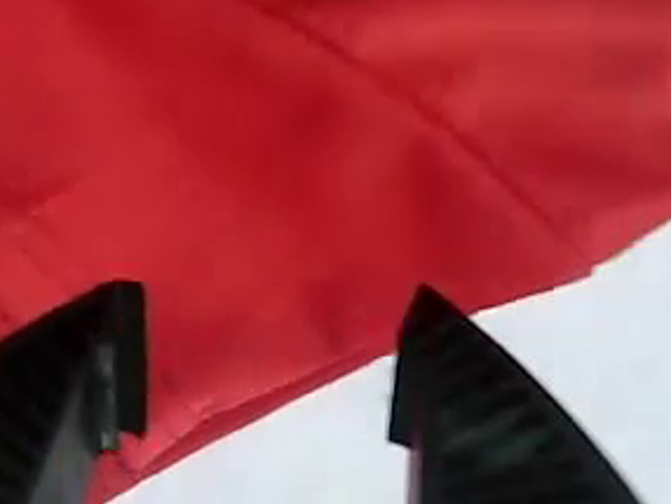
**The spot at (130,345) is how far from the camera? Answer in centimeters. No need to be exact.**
The spot at (130,345) sits about 13 cm away.

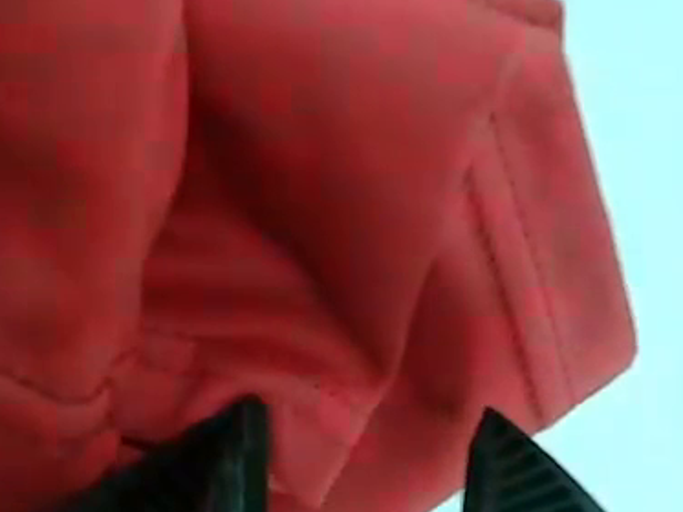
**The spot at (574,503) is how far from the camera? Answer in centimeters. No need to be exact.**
The spot at (574,503) sits about 10 cm away.

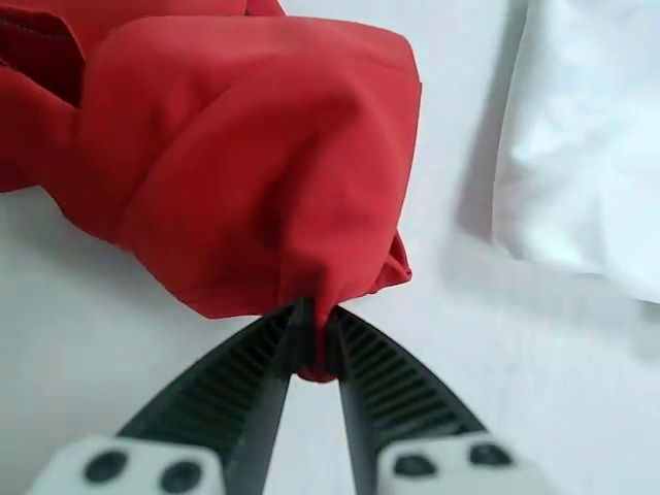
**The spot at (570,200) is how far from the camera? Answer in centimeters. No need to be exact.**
The spot at (570,200) sits about 18 cm away.

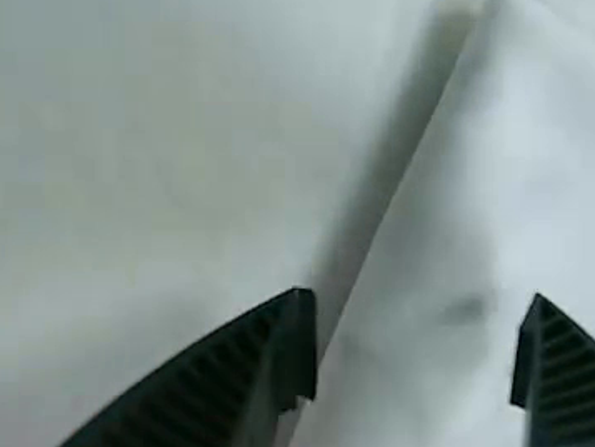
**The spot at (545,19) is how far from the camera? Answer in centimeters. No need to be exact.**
The spot at (545,19) sits about 15 cm away.

